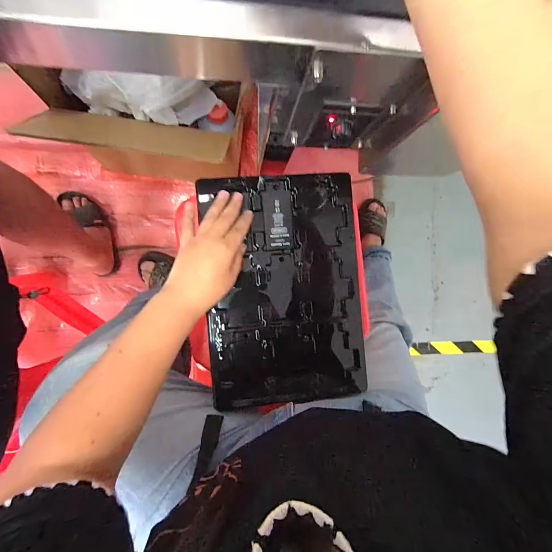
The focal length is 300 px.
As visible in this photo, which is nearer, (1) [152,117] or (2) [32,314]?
(1) [152,117]

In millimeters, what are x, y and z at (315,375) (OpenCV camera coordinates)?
(58, 146, 443)

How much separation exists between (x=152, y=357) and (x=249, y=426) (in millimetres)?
188

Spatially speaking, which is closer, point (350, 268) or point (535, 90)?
point (535, 90)

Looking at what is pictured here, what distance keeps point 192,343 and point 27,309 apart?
2.333 ft

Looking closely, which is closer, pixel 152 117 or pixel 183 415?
pixel 183 415

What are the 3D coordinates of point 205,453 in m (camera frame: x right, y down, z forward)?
(-0.089, 0.227, 0.386)

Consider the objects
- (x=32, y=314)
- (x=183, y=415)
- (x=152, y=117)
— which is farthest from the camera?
(x=32, y=314)

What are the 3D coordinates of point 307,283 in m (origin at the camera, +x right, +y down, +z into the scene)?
(0.047, 0.012, 0.453)

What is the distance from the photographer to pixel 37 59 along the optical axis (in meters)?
0.491

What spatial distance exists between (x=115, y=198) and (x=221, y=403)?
0.742 metres

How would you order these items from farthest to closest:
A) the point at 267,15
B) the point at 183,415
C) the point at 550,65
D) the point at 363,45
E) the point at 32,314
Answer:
the point at 32,314 > the point at 183,415 > the point at 267,15 > the point at 363,45 > the point at 550,65

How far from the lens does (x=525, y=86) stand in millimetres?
141

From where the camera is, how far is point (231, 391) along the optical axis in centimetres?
43.1

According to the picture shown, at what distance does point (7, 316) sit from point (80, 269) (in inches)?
18.54

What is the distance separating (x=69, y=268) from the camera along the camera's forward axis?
89.0 centimetres

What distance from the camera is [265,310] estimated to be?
17.54 inches

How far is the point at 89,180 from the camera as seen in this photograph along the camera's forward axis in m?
0.847

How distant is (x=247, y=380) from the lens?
435mm

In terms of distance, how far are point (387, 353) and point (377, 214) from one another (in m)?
0.530

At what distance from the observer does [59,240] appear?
67.2 centimetres

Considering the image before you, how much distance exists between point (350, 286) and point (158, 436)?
33.3 cm

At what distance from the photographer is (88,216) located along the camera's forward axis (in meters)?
0.886
